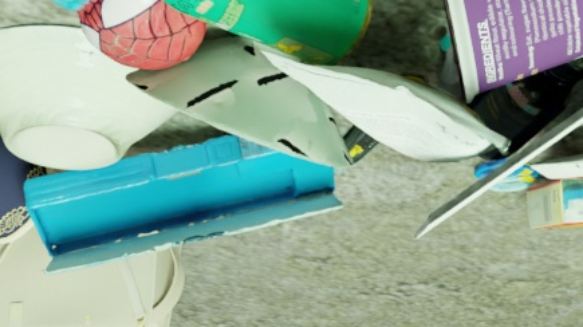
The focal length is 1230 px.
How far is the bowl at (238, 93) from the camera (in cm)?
87.1
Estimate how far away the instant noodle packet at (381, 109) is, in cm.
79.8
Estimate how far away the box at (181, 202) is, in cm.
100.1
